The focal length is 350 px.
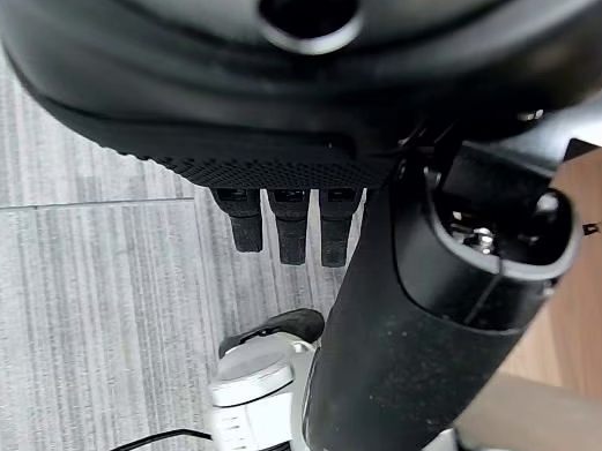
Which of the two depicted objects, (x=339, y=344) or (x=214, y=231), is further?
(x=214, y=231)

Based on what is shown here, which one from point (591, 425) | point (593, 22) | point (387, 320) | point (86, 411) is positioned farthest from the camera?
point (86, 411)

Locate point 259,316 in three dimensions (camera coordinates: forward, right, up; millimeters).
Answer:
(605, -72, -160)

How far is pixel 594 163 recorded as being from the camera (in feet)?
2.208

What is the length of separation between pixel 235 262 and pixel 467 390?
566mm

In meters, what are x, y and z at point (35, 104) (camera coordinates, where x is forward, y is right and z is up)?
(0.603, -0.422, 0.191)

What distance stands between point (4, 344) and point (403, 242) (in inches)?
26.65

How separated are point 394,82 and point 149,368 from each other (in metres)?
0.626

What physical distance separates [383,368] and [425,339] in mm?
14

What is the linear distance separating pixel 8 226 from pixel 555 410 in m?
0.696

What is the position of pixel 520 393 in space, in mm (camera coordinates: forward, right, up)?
(144, 97, -74)

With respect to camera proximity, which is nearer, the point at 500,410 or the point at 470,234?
the point at 470,234

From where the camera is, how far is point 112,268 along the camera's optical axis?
0.577 meters

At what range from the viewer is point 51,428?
524mm

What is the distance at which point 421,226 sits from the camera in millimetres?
59

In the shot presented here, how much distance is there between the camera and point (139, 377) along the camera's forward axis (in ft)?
1.831

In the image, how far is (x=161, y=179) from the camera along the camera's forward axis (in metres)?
0.616

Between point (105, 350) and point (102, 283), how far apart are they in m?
0.105

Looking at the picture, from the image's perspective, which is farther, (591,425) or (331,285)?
(331,285)

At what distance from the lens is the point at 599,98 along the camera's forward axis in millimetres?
58

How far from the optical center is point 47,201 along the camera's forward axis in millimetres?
577

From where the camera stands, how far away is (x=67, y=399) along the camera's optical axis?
1.755 feet

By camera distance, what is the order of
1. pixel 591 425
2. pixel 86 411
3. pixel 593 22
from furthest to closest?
pixel 86 411 > pixel 591 425 > pixel 593 22
